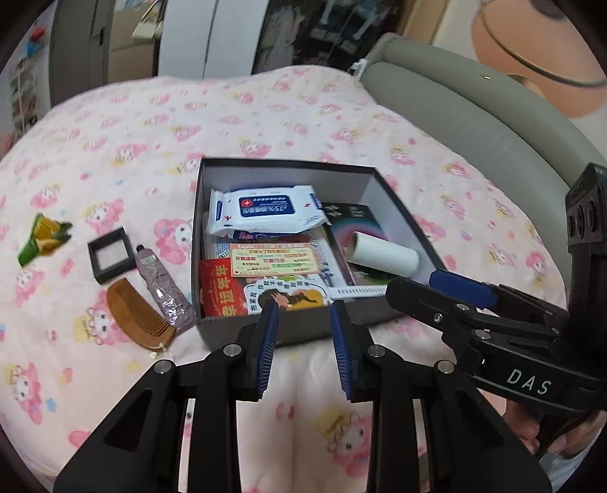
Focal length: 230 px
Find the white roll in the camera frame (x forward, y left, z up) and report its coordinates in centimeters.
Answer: [29.5, -8.2, -0.5]
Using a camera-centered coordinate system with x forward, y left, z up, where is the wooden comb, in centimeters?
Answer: [22.1, 20.5, -8.2]
